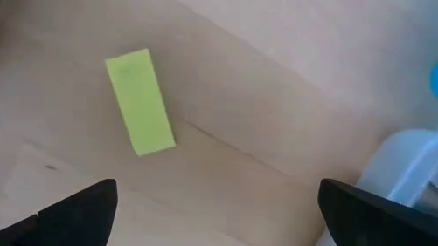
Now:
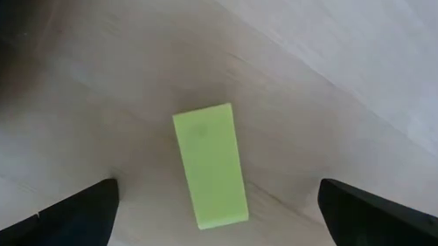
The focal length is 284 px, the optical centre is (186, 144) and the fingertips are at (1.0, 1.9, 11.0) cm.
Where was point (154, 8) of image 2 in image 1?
out of view
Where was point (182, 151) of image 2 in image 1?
[116, 89]
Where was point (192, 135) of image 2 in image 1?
[122, 76]
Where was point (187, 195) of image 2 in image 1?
[124, 127]
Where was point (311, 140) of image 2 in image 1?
[219, 79]
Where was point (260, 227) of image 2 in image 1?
[187, 153]
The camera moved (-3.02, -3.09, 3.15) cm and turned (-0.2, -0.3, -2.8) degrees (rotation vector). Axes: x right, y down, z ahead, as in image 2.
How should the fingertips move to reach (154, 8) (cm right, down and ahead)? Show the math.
Match in image 1: out of view, so can't triangulate
Estimated depth ≈ 9.2 cm
Right of the camera = (x − centre x) × depth ÷ focal length = (154 − 186) × 9.2 ÷ 284 = -1.0 cm
Down from the camera = (y − centre y) × depth ÷ focal length = (8 − 144) × 9.2 ÷ 284 = -4.4 cm
From the fingertips = (right, down, depth) − fingertips = (-1.0, -4.4, 9.2) − (1.0, 1.9, 11.0) = (-2.0, -6.3, -1.8) cm
If I closed now, would that point be between the fingertips? no
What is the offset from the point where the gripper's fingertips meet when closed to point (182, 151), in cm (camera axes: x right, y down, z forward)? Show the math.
Match in image 1: (116, 89)
Lens distortion: small
With the camera's turn undone = (116, 89) rotated by (0.2, 0.3, 2.8) degrees = (120, 85)
Parallax in y = 85 − 151 = -66 px
Pixels from centre = 85 − 144 = -59 px
Depth = (focal length × move down − pixels from centre × move ahead) ÷ parallax = (284 × (-3.09) − (-59) × 3.15) ÷ (-66) = (-877.56 − (-185.85)) ÷ (-66) = -691.71 ÷ (-66) = 10.5 cm
Right of the camera = (x − centre x) × depth ÷ focal length = (182 − 186) × 10.5 ÷ 284 = -0.1 cm
Down from the camera = (y − centre y) × depth ÷ focal length = (151 − 144) × 10.5 ÷ 284 = 0.3 cm
From the fingertips = (right, down, depth) − fingertips = (-0.1, 0.3, 10.5) − (1.0, 1.9, 11.0) = (-1.1, -1.6, -0.5) cm
If I closed now, would that point be between the fingertips? maybe
